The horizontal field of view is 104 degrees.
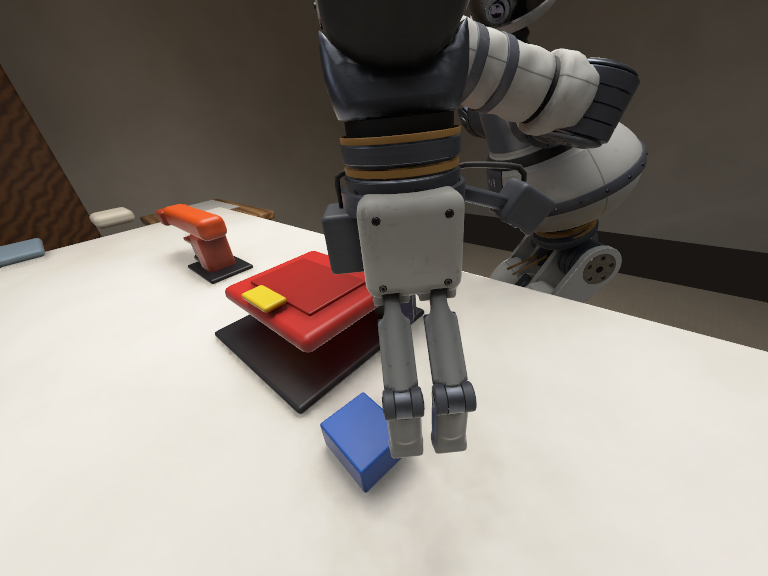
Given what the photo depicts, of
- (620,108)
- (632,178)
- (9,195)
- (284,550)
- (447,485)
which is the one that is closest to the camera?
(284,550)

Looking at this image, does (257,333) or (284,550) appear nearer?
(284,550)

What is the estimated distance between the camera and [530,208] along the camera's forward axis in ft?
0.554

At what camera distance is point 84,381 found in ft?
1.254

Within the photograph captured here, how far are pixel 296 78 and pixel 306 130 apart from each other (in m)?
0.347

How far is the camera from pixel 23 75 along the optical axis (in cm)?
135.1

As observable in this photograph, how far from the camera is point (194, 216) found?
58.5 cm

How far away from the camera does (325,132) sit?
8.362 ft

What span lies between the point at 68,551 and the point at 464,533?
11.46 inches

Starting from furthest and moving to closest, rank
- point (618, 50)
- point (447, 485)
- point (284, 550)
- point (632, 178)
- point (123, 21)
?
1. point (618, 50)
2. point (123, 21)
3. point (632, 178)
4. point (447, 485)
5. point (284, 550)

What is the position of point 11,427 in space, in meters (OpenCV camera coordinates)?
(-0.408, 0.153, 0.328)

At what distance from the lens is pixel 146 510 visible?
242 mm

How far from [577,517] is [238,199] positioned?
2.435 meters

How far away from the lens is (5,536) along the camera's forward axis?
235 mm

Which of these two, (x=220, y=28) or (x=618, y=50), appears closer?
(x=220, y=28)

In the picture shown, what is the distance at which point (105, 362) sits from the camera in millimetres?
412

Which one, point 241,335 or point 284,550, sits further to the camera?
point 241,335

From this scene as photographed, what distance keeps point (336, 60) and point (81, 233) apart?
1776 millimetres

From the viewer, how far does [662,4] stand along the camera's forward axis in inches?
71.21

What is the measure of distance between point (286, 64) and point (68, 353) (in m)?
2.446

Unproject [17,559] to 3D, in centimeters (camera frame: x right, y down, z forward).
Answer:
(-27.0, 20.0, 22.1)

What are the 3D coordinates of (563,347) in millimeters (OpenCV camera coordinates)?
(213, 71, 356)

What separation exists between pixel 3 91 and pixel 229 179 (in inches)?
41.77
